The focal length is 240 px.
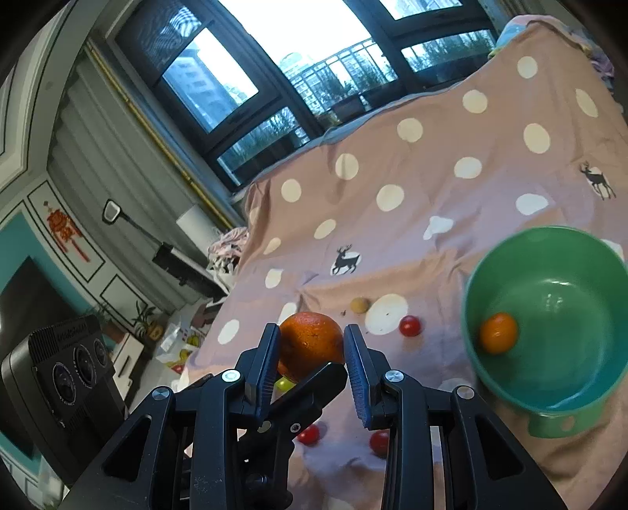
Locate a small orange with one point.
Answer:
[499,334]

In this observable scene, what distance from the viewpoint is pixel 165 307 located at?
210.4 cm

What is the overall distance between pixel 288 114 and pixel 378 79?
1.728 ft

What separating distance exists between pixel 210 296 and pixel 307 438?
1430 mm

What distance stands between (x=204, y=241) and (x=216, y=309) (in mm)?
489

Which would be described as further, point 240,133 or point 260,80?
point 240,133

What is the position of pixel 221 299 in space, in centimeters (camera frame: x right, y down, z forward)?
(-59.7, 19.8, 148.9)

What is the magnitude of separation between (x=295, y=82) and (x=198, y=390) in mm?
1387

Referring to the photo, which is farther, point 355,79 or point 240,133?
point 240,133

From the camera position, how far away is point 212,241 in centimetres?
122.3

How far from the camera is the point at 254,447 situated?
7.0cm

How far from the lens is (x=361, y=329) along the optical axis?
0.35 metres

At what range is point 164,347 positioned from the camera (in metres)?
0.91

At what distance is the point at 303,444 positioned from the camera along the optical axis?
0.23 metres

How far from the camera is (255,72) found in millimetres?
895

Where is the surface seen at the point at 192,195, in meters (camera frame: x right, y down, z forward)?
(-0.689, -0.418, 1.210)

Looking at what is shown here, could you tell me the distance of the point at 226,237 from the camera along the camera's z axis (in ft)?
2.87

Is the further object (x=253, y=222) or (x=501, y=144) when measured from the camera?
(x=253, y=222)

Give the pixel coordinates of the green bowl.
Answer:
(550,314)
